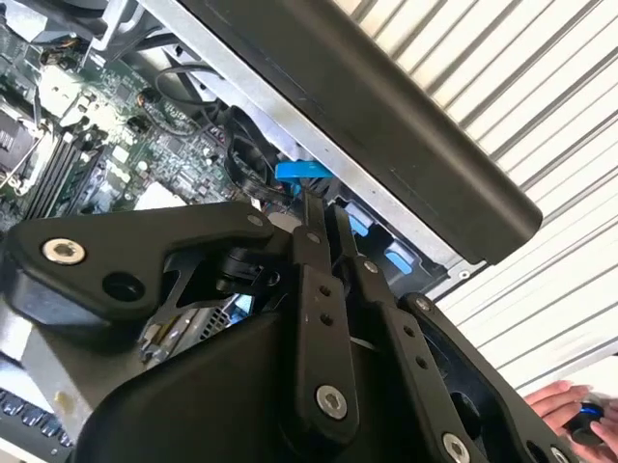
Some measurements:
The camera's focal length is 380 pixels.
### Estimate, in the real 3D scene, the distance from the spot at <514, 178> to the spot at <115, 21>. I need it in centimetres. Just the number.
30.4

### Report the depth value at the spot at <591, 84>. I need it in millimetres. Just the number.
275

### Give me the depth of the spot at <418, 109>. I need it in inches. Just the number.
6.3

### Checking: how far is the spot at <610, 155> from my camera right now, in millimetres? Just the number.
296

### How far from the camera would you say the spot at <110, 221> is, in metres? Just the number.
0.082

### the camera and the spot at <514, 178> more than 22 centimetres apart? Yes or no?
yes

